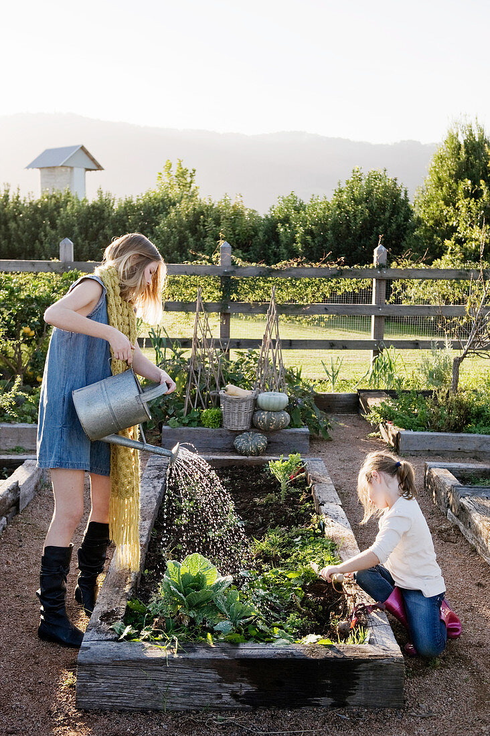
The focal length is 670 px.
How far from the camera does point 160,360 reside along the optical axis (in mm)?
6340

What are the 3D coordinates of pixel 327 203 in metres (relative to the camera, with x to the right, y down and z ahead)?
(2.00, -3.99, 16.11)

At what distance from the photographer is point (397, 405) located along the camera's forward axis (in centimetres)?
607

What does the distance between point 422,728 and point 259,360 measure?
3.95 metres

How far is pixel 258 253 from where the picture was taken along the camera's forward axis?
1614cm

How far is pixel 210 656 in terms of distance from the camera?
213cm

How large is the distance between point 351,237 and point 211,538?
534 inches

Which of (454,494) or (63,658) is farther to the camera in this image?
(454,494)

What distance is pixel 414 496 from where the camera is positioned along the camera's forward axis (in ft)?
8.64

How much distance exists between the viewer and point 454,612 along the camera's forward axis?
2.95 m

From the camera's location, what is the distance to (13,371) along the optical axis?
627 cm

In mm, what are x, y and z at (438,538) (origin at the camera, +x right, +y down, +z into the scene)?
(1098, 965, 3773)

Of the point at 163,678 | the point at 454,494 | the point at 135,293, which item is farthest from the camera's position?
the point at 454,494

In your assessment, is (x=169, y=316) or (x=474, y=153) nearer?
(x=169, y=316)

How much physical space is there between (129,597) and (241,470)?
1865 millimetres

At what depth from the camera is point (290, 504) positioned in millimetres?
3779

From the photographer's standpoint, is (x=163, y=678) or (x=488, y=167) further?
(x=488, y=167)

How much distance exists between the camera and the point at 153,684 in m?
2.12

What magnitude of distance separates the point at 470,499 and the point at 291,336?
5.10 meters

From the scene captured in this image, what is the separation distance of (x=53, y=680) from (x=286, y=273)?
5.93 m

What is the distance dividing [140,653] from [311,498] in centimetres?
190

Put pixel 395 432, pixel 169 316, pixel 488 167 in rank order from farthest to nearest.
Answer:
pixel 488 167 → pixel 169 316 → pixel 395 432

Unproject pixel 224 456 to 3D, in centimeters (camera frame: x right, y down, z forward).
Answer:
(-14, 60, 447)
